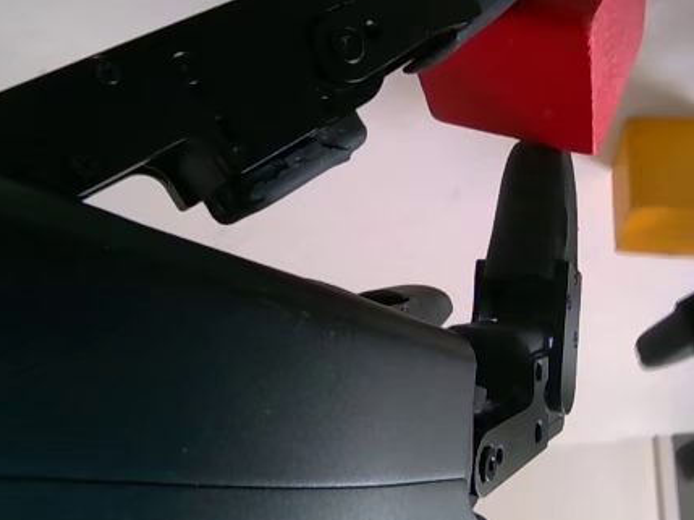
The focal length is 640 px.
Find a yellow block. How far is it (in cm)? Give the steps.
Location: (677, 201)
Opposite edges: (676, 120), (676, 255)
Span in pixels = 255 - 120 = 135 px
Physical span ≈ 6.3 cm
Distance = focal length · physical span / span in pixels = 640 · 6.3 / 135 = 29.9 cm
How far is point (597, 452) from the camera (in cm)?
96.1
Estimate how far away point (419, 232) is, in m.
0.425
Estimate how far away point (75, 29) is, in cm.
29.5
